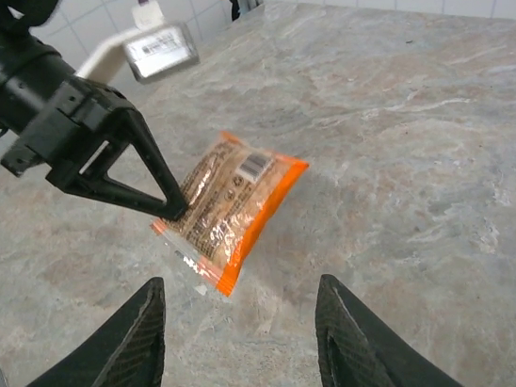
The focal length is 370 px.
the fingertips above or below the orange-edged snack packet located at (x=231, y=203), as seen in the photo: below
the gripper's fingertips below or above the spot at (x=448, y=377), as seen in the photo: above
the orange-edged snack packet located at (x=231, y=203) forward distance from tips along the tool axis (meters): 0.138
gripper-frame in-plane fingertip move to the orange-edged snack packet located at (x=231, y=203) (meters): left: 0.006, down: 0.060
